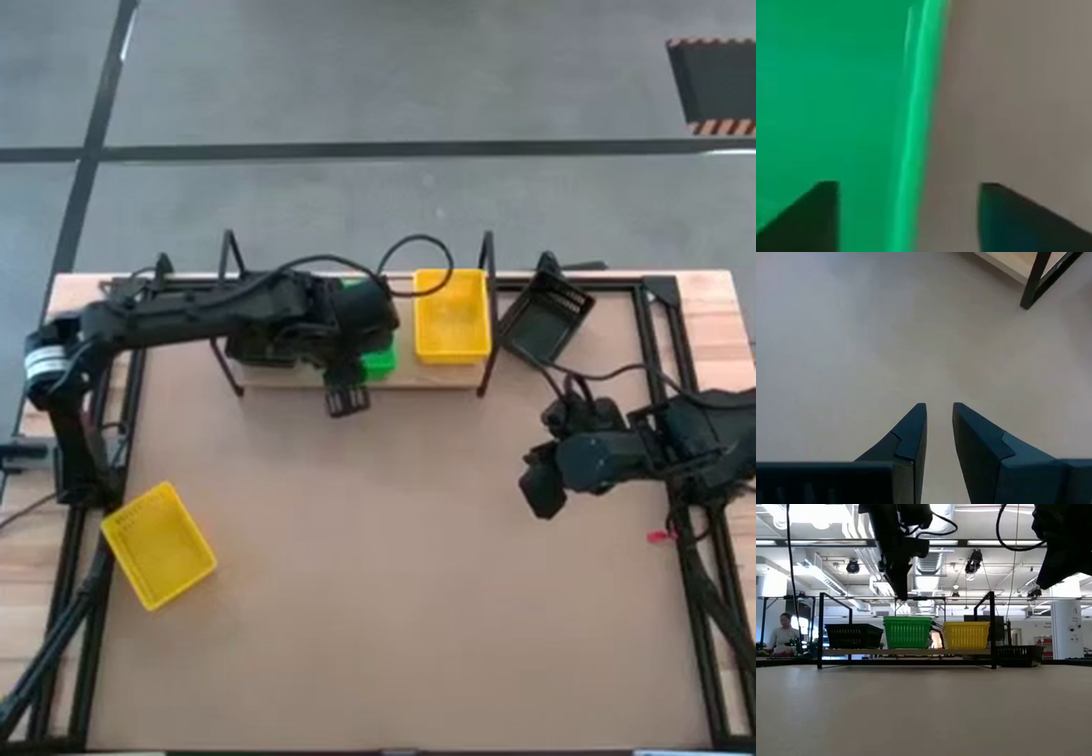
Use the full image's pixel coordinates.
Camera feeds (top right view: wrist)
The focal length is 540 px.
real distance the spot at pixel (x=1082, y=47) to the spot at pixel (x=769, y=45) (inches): 5.4
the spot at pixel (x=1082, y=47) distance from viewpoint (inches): 9.7
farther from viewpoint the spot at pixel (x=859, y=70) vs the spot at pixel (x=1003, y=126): spot at pixel (x=1003, y=126)
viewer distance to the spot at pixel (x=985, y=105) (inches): 10.0
